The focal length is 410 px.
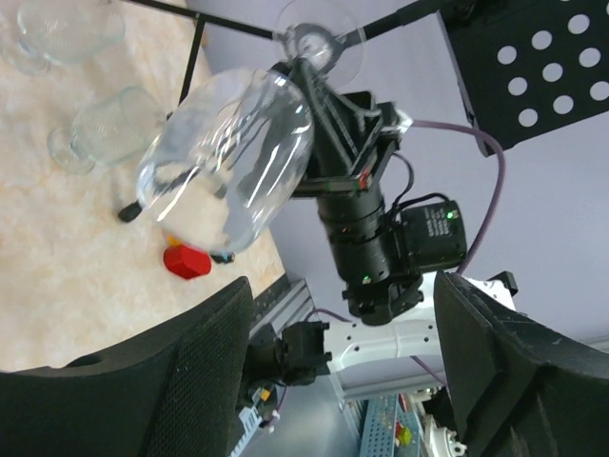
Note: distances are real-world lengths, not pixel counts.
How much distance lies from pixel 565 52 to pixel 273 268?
62.6 cm

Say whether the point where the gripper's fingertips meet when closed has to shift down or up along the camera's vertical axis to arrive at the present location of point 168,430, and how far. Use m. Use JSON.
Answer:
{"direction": "down", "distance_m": 0.018}

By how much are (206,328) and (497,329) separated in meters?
0.066

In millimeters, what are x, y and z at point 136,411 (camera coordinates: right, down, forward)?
(-26, 28, 66)

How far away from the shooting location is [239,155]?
198mm

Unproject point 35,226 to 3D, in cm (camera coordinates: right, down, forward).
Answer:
(-27.0, -0.2, 44.4)

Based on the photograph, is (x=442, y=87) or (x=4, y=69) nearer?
(x=4, y=69)

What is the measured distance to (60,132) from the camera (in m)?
0.499

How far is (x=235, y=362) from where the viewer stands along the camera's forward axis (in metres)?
0.121

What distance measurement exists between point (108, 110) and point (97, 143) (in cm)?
3.9

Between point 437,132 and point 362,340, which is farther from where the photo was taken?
point 437,132

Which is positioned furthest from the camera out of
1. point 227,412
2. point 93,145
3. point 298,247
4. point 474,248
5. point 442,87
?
point 298,247

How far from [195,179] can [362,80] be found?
70.3cm

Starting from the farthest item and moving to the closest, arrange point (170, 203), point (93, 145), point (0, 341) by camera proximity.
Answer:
point (93, 145) → point (0, 341) → point (170, 203)

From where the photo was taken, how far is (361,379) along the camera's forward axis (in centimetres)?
97.1

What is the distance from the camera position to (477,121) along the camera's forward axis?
0.533 metres

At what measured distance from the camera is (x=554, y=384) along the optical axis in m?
0.060

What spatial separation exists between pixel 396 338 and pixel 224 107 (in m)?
0.471

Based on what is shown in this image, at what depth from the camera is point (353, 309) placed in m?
0.420

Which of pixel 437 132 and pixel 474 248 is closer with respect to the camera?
pixel 474 248

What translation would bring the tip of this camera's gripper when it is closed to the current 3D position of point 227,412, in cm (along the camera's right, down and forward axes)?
(-3.7, 3.1, -3.3)

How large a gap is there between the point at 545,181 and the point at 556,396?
2.646 feet

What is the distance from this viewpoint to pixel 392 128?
0.355 meters

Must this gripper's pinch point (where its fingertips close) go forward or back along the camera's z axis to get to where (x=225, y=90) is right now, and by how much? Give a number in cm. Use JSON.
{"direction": "forward", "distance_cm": 5.5}

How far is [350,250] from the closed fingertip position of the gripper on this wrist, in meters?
0.211

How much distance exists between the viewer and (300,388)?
2.657 feet

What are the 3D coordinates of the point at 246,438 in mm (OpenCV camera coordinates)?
(-85, 315, 626)
